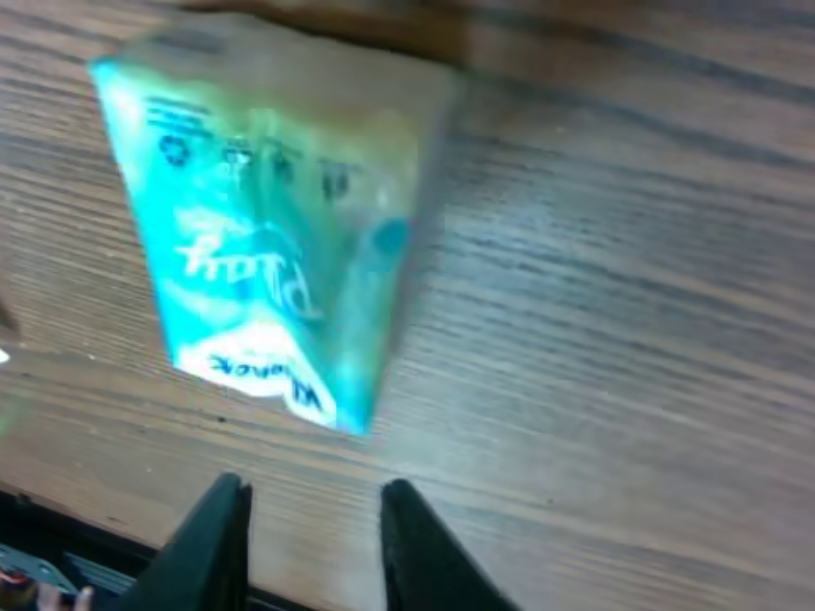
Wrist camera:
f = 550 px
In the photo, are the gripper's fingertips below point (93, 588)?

No.

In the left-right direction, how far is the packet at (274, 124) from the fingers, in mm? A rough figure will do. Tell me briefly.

Looks like 8 millimetres to the left.

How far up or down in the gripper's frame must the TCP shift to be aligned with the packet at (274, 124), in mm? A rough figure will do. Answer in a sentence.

It's 62 millimetres up in the gripper's frame.

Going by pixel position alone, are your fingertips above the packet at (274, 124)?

No.

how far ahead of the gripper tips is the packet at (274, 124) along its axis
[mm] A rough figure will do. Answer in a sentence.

That'd be 6 millimetres.

